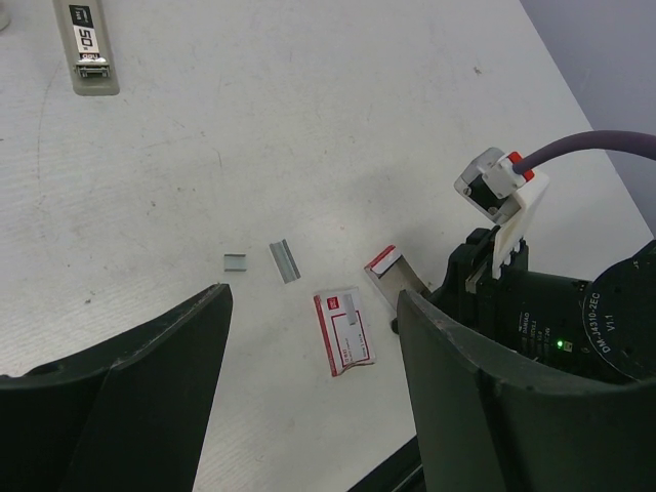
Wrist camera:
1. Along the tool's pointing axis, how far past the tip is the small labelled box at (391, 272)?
5.7 in more.
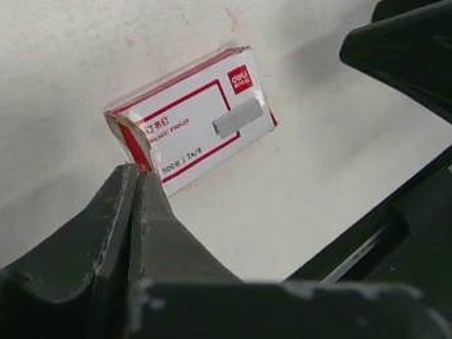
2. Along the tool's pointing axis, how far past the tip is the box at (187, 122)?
1.9 in more.
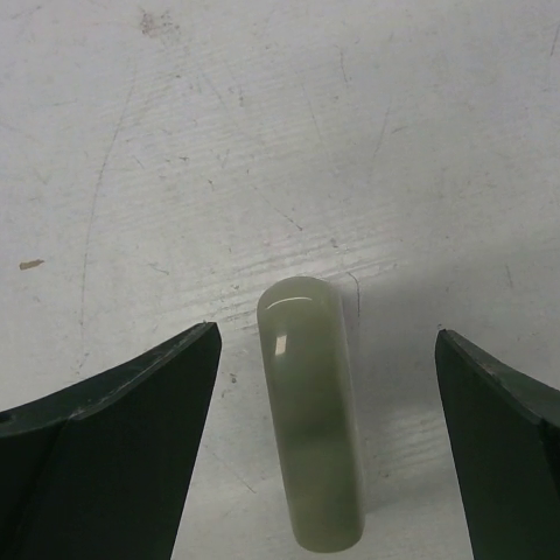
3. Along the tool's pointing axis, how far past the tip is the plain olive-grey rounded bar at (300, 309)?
0.5 in more.
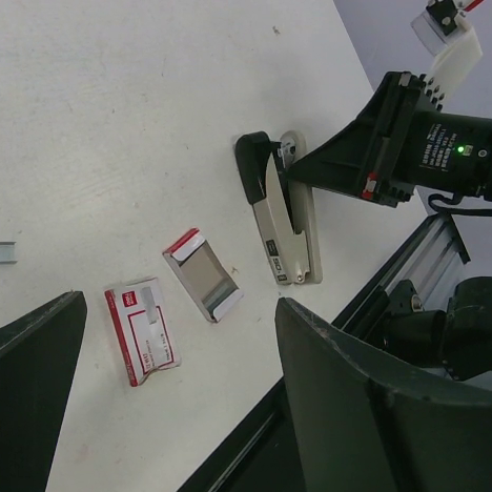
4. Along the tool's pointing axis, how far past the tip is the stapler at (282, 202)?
7.9 in more.
